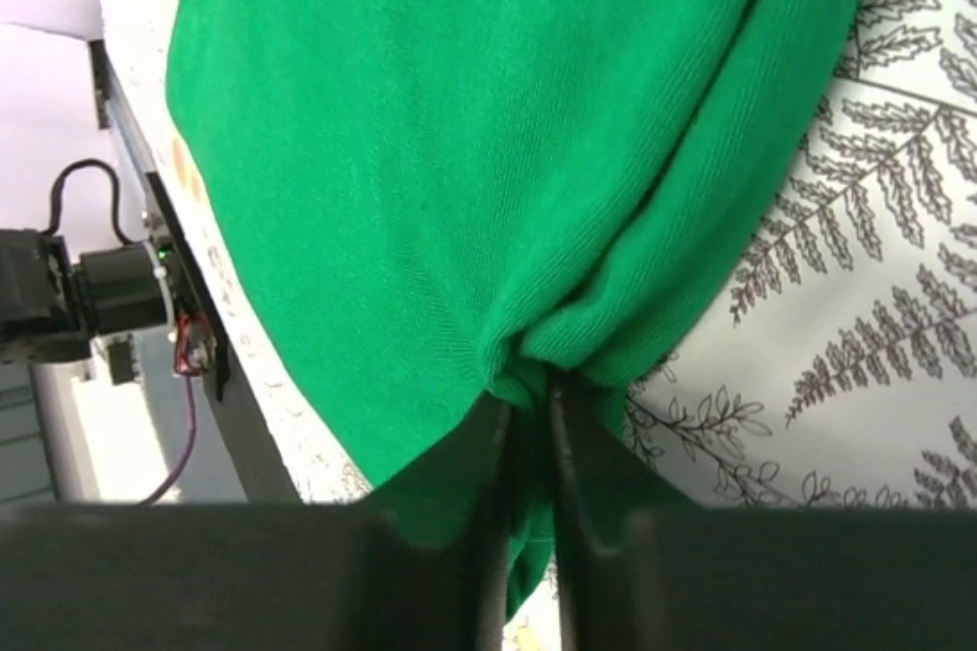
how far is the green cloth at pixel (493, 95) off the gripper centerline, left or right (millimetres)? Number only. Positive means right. -7
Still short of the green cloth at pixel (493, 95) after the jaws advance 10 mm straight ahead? Yes.
